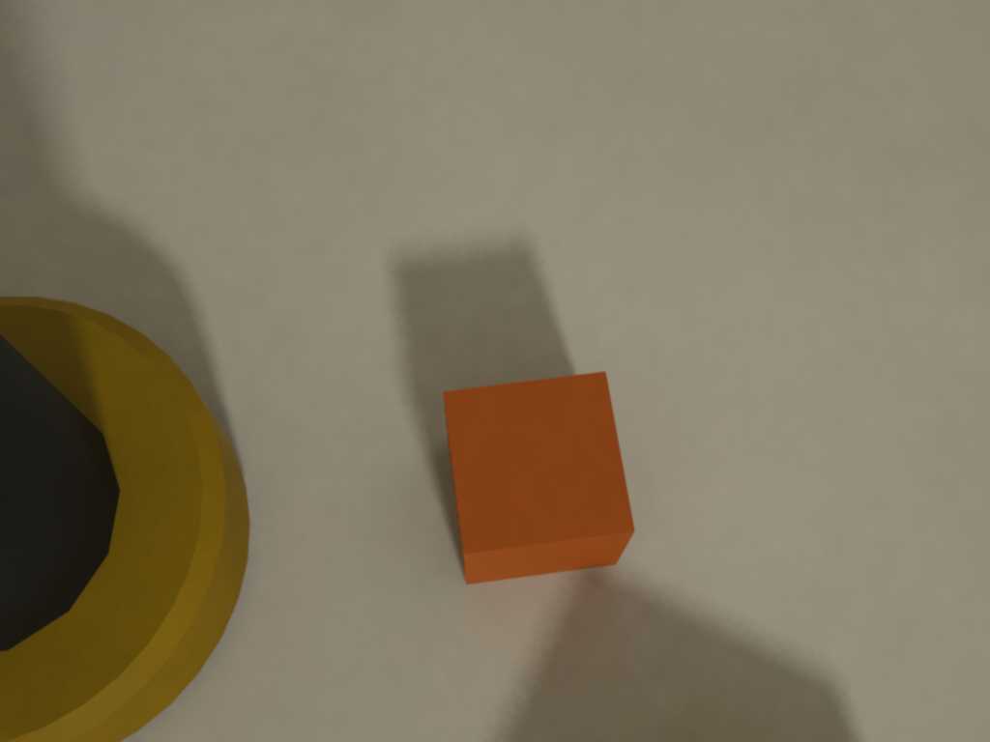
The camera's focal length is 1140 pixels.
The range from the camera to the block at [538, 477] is 24 centimeters.
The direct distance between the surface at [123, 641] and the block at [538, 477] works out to 9 centimeters.
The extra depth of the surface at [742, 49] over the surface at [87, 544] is 10 centimeters.
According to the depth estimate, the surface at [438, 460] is 28 centimeters from the camera.
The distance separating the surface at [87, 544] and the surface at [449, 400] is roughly 8 centimeters.
